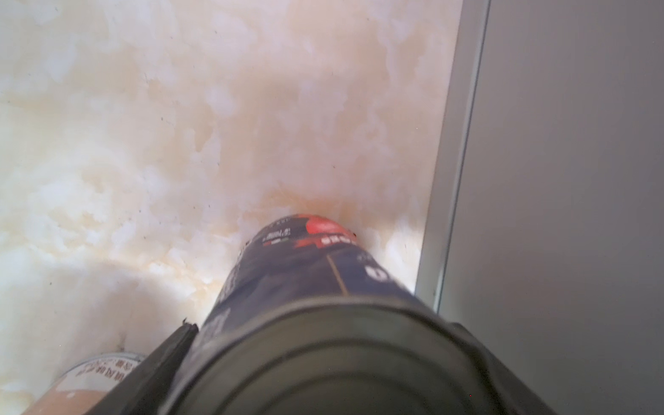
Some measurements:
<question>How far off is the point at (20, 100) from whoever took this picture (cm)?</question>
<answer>12.3 cm.</answer>
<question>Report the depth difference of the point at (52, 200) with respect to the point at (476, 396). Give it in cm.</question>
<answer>6.4 cm.</answer>
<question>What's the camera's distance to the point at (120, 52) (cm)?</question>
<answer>12.8 cm.</answer>
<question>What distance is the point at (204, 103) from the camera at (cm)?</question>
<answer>13.9 cm.</answer>
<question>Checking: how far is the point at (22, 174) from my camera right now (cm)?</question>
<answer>12.8 cm.</answer>
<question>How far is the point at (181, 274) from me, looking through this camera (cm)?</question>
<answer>14.7 cm.</answer>
